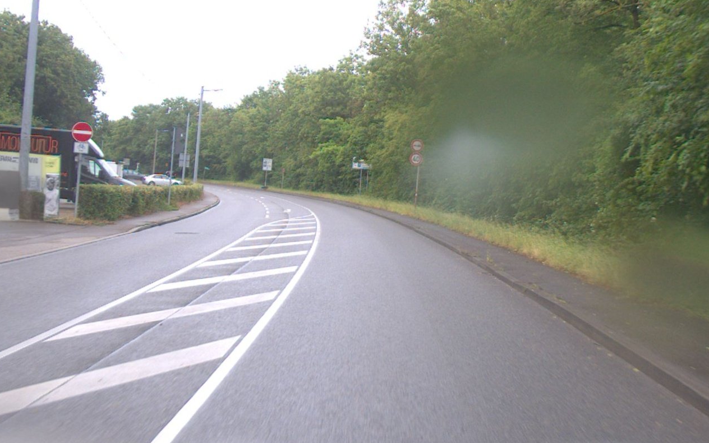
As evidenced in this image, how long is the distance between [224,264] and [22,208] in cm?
1287

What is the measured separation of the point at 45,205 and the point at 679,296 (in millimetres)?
21472

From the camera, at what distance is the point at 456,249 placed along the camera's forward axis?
22.7 meters

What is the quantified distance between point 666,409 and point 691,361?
52.2 inches

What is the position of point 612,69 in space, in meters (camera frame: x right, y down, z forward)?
(7.28, -4.08, 25.00)

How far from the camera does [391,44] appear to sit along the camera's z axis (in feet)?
231

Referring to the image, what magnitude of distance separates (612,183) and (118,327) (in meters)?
12.4

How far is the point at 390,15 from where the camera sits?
72.6 meters

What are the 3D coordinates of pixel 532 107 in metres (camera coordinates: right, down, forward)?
(6.22, -3.81, 31.37)

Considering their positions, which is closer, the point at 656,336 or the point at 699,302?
the point at 656,336

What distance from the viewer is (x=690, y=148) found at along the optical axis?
1329 cm

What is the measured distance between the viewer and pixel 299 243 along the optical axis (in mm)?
24716

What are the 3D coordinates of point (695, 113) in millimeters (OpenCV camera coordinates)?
(5487, -1650, 14189)

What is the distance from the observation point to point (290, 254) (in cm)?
2055

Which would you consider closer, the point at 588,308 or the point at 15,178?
the point at 588,308

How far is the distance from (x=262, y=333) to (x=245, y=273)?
6.41 metres

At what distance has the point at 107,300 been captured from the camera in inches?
483

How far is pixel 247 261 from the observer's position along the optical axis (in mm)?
18908

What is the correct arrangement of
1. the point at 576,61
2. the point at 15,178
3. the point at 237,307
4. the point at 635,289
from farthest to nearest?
the point at 15,178 > the point at 576,61 > the point at 635,289 > the point at 237,307

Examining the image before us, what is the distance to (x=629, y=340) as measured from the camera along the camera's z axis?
8.63 meters

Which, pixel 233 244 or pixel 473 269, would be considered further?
pixel 233 244

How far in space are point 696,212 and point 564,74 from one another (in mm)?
14257

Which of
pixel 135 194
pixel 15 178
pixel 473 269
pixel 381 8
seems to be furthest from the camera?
pixel 381 8
